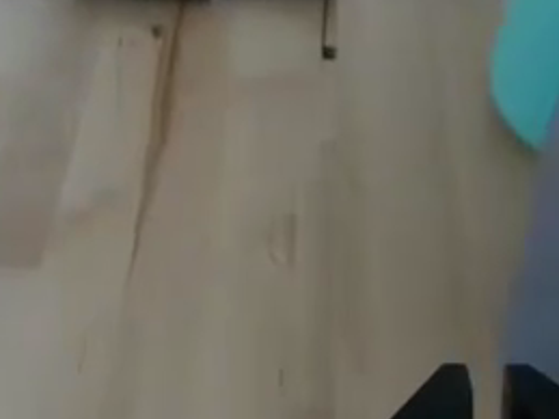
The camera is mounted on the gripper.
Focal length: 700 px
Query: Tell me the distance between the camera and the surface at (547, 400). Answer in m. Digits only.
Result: 0.083
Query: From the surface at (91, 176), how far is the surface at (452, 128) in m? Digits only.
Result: 0.256
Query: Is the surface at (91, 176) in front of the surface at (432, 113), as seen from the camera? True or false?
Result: false
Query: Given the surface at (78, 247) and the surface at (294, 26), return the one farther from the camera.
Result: surface at (294, 26)
